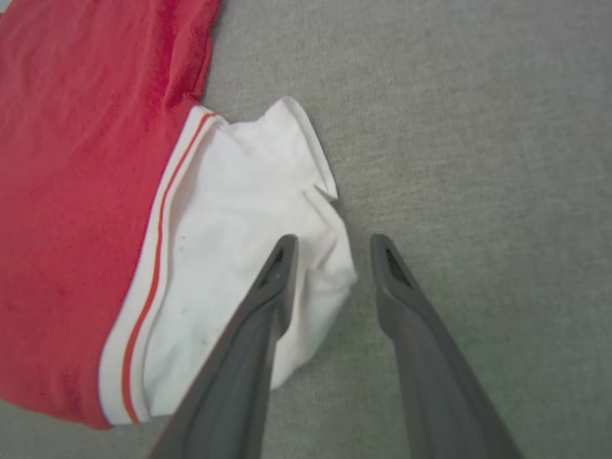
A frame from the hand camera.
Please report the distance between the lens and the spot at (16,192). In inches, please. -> 8.8 inches
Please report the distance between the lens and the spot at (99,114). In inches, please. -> 8.7 inches
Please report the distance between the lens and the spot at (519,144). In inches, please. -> 5.5 inches
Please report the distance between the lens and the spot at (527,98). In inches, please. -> 5.7 inches
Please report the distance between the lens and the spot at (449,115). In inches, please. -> 6.1 inches
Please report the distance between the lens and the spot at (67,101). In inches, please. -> 9.0 inches
